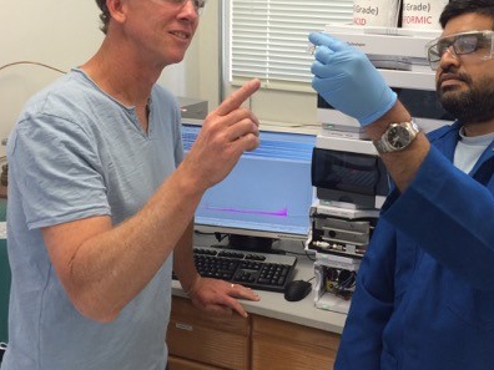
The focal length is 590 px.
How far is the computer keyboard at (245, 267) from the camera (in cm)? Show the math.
Endpoints: (195, 265), (294, 275)
Real span ≈ 34.4 cm
Span in pixels = √((294 − 195)² + (275 − 265)²) = 100 px
Depth = focal length × real span / span in pixels = 590 × 34.4 / 100 = 203.0 cm
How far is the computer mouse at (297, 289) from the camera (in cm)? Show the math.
Endpoints: (283, 290), (311, 290)
Real span ≈ 9.0 cm
Span in pixels = 311 − 283 = 28 px
Depth = focal length × real span / span in pixels = 590 × 9.0 / 28 = 189.6 cm
